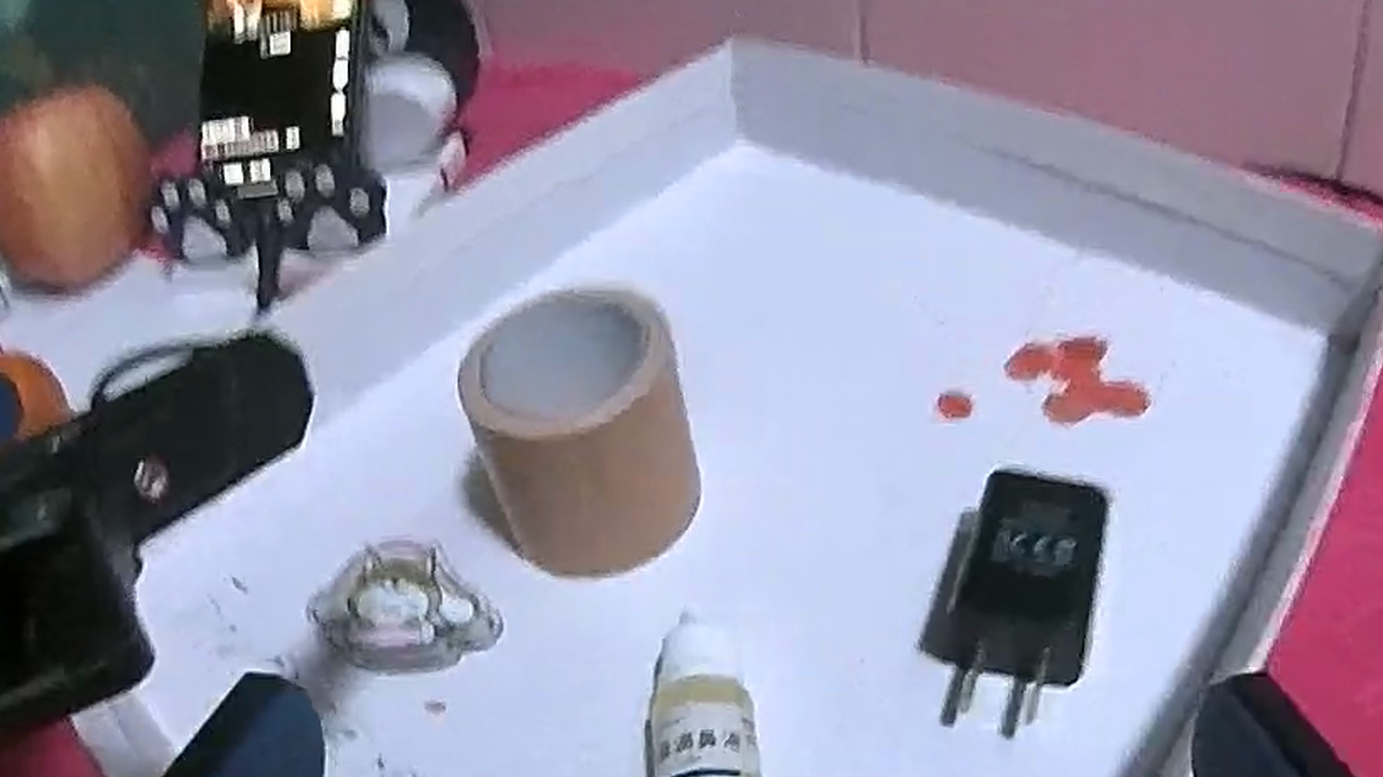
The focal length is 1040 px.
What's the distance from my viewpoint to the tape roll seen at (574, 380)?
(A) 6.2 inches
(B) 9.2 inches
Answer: (B) 9.2 inches
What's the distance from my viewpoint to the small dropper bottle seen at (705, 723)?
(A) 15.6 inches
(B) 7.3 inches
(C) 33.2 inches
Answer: (B) 7.3 inches
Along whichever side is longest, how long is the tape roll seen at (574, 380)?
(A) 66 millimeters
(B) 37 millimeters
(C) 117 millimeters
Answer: (A) 66 millimeters
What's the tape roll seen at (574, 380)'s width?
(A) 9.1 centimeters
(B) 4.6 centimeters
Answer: (B) 4.6 centimeters
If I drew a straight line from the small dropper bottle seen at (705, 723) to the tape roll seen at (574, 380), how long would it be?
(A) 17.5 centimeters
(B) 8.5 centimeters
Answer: (B) 8.5 centimeters
